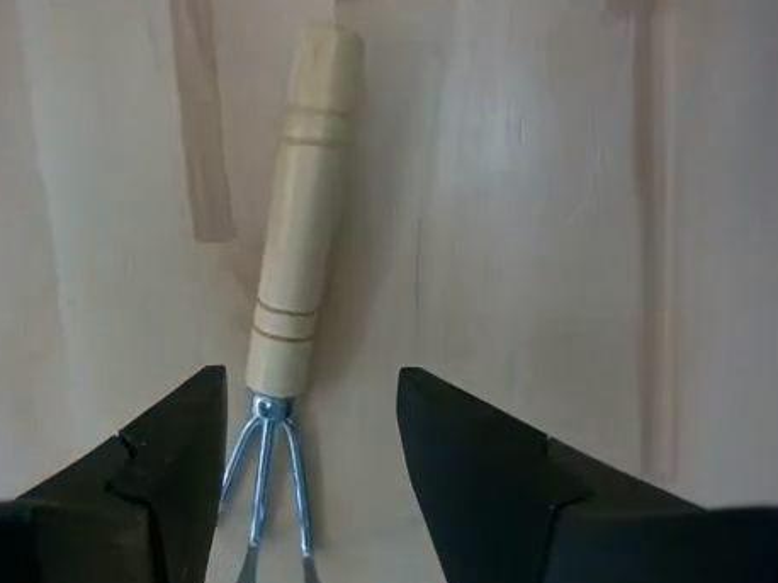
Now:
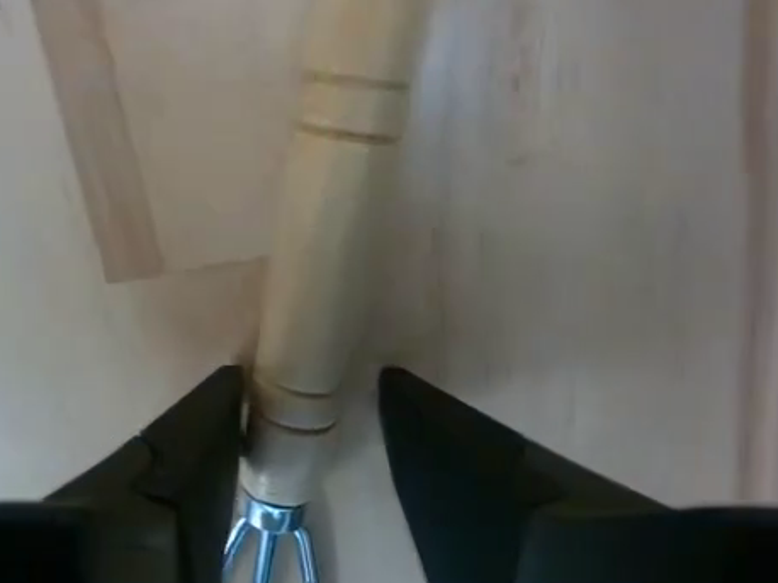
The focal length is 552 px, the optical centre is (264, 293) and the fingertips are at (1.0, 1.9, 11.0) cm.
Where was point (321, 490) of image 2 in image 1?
[309, 398]
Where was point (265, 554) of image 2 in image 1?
[266, 439]
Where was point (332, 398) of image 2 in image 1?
[311, 318]
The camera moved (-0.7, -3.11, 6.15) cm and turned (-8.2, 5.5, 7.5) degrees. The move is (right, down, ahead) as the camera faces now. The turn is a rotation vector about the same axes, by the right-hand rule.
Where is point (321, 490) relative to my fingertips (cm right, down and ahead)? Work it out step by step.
Match in image 1: (309, 398)
Lens distortion: small
Corrected for the turn = (309, 398) rotated by (8.2, -5.5, -7.5) degrees = (264, 315)
Disparity in y = 315 - 490 = -175 px
Pixels from centre = 315 - 293 = 22 px
Depth = (focal length * move down - pixels from centre * move ahead) / disparity = (552 * (-3.11) - 22 * 6.15) / (-175) = (-1716.72 - 135.3) / (-175) = -1852.02 / (-175) = 10.6 cm
Right of the camera = (x - centre x) * depth / focal length = (321 - 264) * 10.6 / 552 = 1.1 cm
Down from the camera = (y - centre y) * depth / focal length = (490 - 293) * 10.6 / 552 = 3.8 cm
From the fingertips = (right, down, depth) - fingertips = (1.1, 3.8, 10.6) - (1.0, 1.9, 11.0) = (0.1, 1.9, -0.4) cm
Is that point where the fingertips would close? maybe
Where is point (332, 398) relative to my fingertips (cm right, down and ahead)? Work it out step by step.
Match in image 1: (311, 318)
Lens distortion: small
Corrected for the turn = (311, 318) rotated by (8.2, -5.5, -7.5) degrees = (256, 236)
Disparity in y = 236 - 398 = -162 px
Pixels from centre = 236 - 293 = -57 px
Depth = (focal length * move down - pixels from centre * move ahead) / disparity = (552 * (-3.11) - (-57) * 6.15) / (-162) = (-1716.72 - (-350.55)) / (-162) = -1366.17 / (-162) = 8.4 cm
Right of the camera = (x - centre x) * depth / focal length = (332 - 264) * 8.4 / 552 = 1.0 cm
Down from the camera = (y - centre y) * depth / focal length = (398 - 293) * 8.4 / 552 = 1.6 cm
From the fingertips = (right, down, depth) - fingertips = (1.0, 1.6, 8.4) - (1.0, 1.9, 11.0) = (0.0, -0.3, -2.6) cm
Is that point where the fingertips would close? maybe
